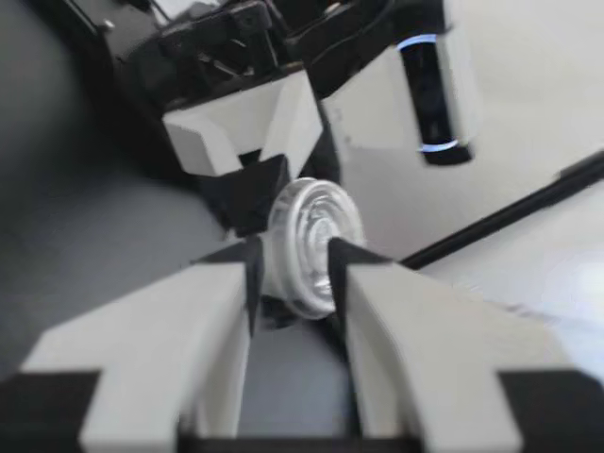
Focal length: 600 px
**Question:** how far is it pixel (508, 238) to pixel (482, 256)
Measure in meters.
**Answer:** Roughly 0.040 meters

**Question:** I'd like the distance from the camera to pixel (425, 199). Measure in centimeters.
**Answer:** Roughly 85.2 centimeters

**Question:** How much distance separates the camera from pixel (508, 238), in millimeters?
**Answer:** Roughly 778 millimeters

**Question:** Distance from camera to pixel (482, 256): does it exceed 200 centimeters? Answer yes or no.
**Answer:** No

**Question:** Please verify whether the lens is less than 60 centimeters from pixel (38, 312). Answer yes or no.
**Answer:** Yes

